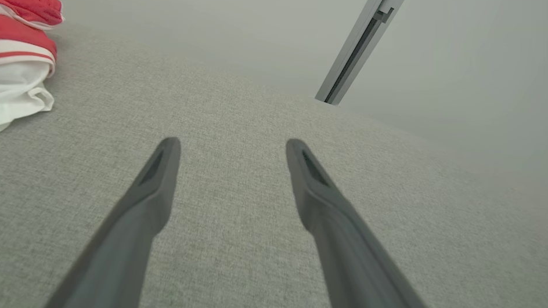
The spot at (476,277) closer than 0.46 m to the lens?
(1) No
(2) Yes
2
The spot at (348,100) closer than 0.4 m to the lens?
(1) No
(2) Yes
1
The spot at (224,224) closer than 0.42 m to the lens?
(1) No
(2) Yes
2
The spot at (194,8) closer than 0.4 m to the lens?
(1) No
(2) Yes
1
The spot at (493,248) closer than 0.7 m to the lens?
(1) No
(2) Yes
2
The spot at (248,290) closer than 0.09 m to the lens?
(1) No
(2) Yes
1
